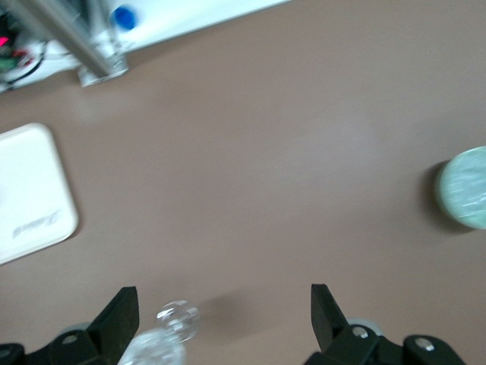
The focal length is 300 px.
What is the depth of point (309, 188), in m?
0.54
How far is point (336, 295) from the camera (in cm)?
52.1
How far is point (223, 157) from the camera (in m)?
0.54
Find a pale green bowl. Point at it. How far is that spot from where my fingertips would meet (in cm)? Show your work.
Where the fingertips would meet: at (225, 290), depth ≈ 16.4 cm
Pale green bowl: at (461, 180), depth ≈ 51.1 cm
Forward = object depth − fingertip depth = 51.1 − 16.4 = 34.7 cm
Right of the fingertips ≈ 39.2 cm
Down from the fingertips ≈ -6.5 cm
Total distance = √(forward² + right² + down²) = √(34.7² + 39.2² + (-6.5)²) = 52.8 cm
